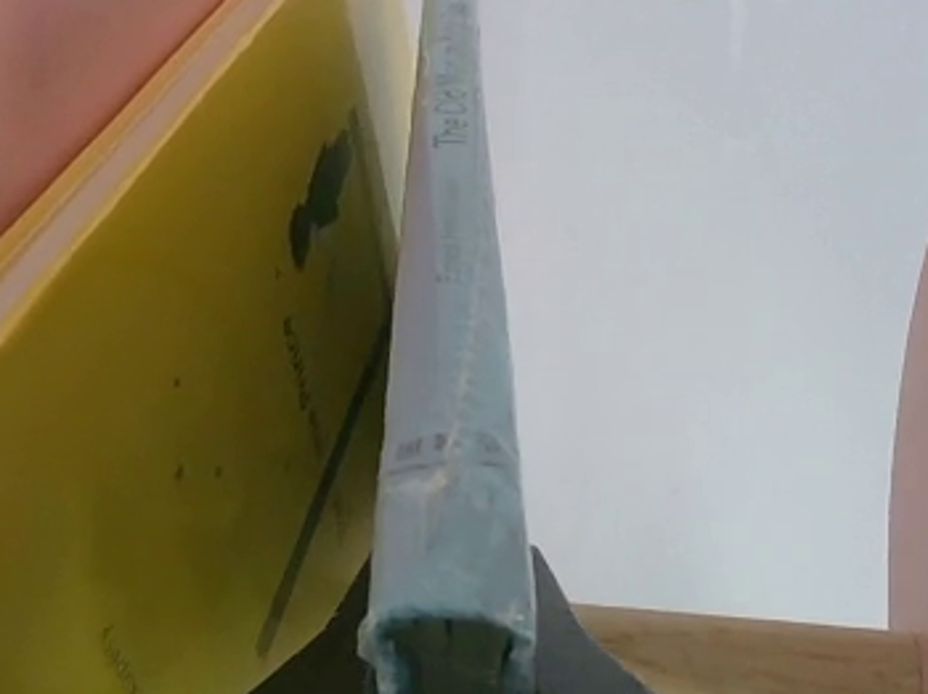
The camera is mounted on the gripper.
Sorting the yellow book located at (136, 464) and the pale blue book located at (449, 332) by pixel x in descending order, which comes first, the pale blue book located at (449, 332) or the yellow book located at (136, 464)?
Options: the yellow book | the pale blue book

the pale blue book

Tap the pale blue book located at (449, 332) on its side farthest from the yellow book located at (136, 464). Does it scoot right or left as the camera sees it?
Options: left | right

left

